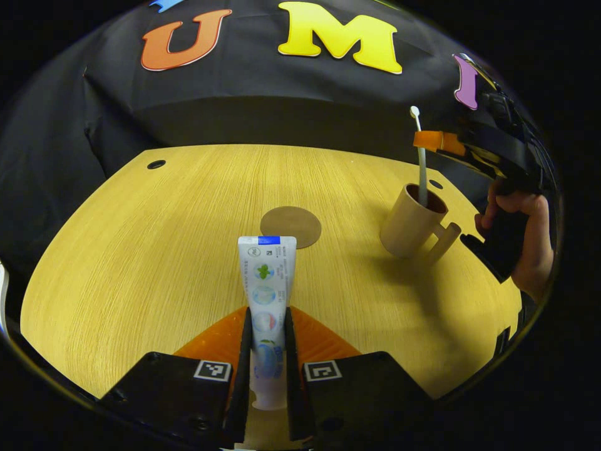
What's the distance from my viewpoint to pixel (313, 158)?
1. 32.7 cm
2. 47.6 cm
2
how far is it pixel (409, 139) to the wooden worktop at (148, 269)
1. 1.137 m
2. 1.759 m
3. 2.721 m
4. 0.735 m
4
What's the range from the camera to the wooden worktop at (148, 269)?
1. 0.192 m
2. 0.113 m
1
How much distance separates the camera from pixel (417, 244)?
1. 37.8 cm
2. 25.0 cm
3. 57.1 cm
2
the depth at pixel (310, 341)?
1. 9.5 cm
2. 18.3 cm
1
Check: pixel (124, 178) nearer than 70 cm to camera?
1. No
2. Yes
2
